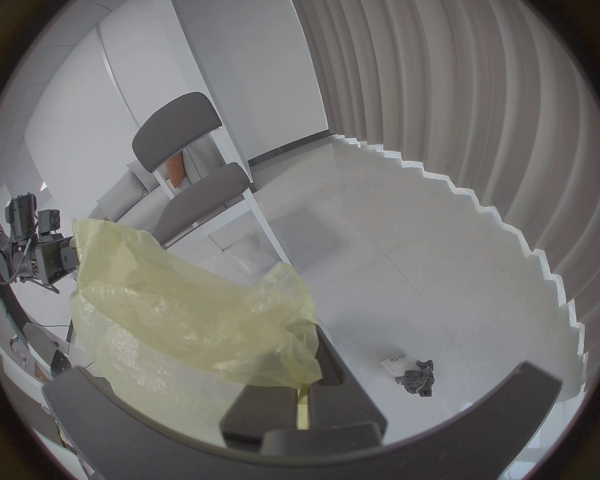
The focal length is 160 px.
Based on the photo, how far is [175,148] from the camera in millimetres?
526

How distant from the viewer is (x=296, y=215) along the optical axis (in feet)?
3.220

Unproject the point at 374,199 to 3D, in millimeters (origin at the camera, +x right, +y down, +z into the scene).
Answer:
(435, -237, 879)

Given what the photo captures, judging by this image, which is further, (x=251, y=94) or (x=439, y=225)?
(x=251, y=94)

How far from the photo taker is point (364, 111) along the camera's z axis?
1.113 meters

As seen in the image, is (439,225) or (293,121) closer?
(439,225)

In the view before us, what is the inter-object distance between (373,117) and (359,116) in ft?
0.616

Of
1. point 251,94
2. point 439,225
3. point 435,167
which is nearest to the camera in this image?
point 439,225

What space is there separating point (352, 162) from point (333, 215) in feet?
2.215

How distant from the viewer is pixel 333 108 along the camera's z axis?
1.500 m

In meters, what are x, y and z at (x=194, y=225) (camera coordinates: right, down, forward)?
(-0.308, -0.043, 0.424)

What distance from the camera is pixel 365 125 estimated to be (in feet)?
4.164

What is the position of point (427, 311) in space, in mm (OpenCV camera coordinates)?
(440, 246, 442)

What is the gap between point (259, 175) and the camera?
1591mm

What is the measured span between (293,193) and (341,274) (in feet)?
2.403

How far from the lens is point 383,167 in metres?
1.085

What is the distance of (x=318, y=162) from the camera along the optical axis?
1.407 m

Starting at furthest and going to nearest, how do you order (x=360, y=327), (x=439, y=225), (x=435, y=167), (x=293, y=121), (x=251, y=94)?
(x=293, y=121)
(x=251, y=94)
(x=435, y=167)
(x=439, y=225)
(x=360, y=327)

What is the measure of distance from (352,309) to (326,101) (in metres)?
2.125

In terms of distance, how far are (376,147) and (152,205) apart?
2.007m

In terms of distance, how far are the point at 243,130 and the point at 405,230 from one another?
1832 millimetres

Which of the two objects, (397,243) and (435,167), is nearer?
(397,243)

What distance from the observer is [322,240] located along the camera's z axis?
79.7cm
